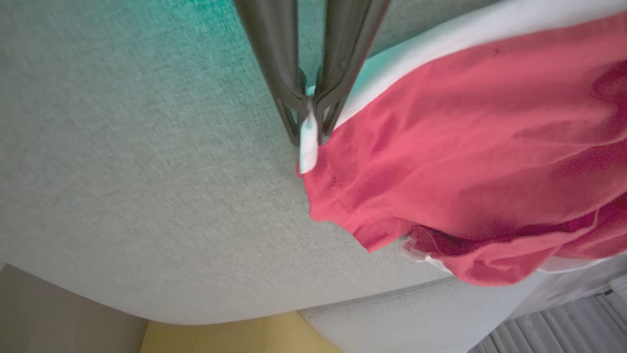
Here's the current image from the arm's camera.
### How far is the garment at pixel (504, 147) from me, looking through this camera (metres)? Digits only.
0.133

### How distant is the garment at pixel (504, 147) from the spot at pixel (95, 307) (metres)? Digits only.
0.669

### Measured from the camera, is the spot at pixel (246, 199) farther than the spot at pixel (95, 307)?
no

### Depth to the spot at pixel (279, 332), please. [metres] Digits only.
0.466

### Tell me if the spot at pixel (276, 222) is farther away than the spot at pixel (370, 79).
yes

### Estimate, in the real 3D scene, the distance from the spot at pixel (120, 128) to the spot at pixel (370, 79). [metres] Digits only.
0.120

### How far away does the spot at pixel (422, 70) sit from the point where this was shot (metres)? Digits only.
0.107

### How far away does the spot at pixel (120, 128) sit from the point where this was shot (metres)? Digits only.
0.114

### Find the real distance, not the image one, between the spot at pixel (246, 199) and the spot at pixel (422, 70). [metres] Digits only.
0.120

